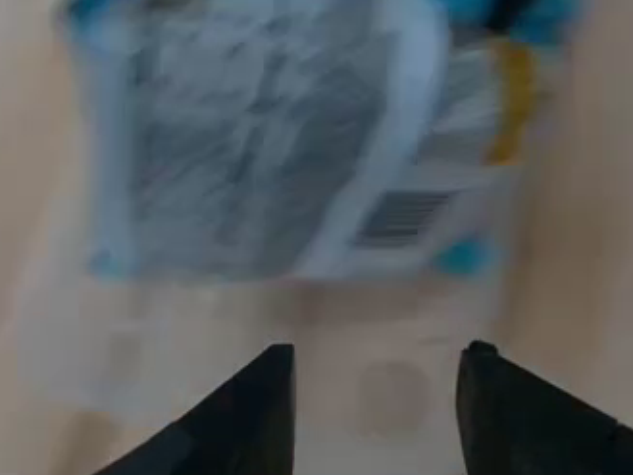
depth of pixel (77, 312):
10.7 inches
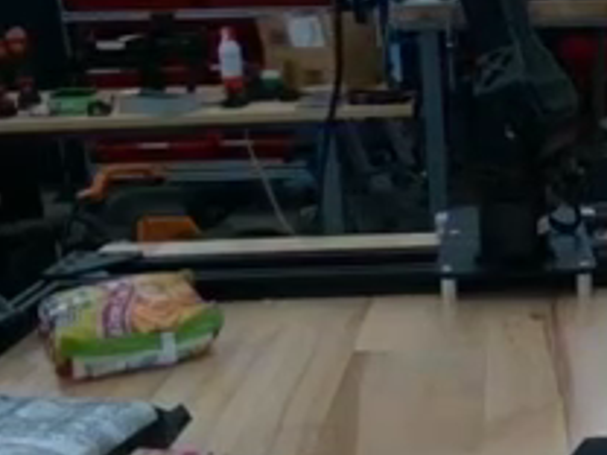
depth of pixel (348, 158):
123.0 inches
